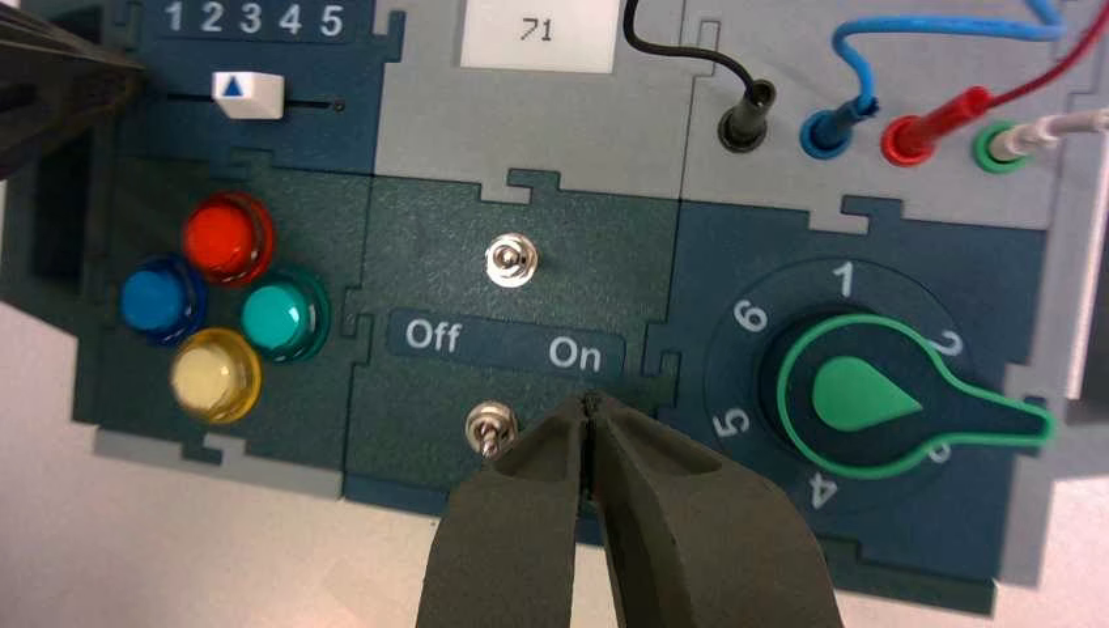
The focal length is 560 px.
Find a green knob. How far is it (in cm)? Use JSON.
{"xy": [869, 397], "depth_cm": 14.1}
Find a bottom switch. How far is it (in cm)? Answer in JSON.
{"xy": [491, 429], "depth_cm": 17.5}
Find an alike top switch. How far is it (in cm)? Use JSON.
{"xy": [510, 262], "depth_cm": 17.4}
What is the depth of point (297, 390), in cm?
18.8
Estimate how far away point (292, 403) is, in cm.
18.8
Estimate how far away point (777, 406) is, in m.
0.144
